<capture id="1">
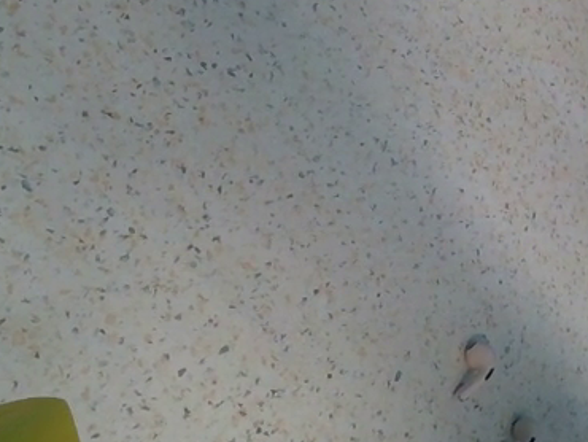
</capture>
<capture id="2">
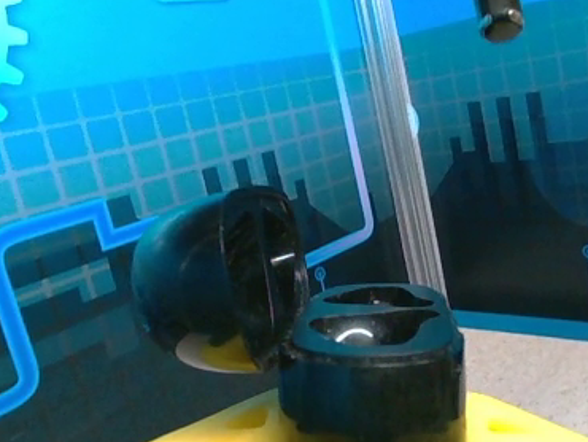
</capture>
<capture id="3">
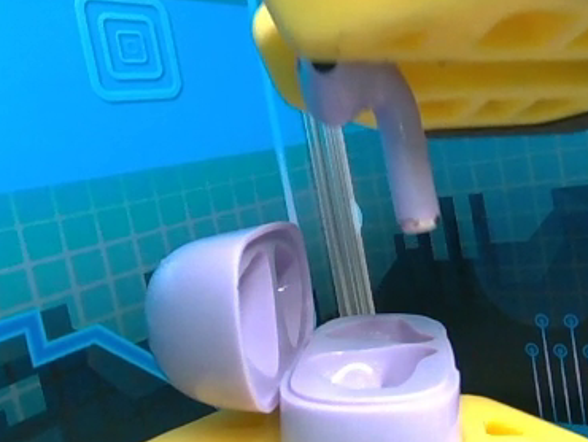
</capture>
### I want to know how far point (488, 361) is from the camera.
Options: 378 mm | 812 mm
812 mm

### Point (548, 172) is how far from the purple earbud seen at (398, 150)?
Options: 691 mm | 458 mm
691 mm

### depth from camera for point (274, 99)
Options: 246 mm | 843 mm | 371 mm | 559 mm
843 mm

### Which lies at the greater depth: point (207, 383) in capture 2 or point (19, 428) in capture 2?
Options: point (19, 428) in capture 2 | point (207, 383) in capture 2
point (207, 383) in capture 2

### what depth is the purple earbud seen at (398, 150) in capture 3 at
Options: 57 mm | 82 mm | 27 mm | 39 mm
82 mm

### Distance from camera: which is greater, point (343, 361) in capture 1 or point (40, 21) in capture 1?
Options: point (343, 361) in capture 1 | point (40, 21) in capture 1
point (343, 361) in capture 1

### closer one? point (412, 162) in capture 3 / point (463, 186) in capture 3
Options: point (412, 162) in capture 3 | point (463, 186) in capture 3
point (412, 162) in capture 3

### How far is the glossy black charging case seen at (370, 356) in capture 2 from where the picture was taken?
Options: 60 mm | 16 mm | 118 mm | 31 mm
60 mm

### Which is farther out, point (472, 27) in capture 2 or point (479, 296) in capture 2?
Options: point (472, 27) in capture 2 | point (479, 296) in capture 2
point (479, 296) in capture 2

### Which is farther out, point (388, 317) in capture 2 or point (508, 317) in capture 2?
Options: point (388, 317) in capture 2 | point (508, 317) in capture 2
point (508, 317) in capture 2

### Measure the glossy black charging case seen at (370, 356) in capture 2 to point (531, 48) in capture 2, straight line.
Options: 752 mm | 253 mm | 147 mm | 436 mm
752 mm

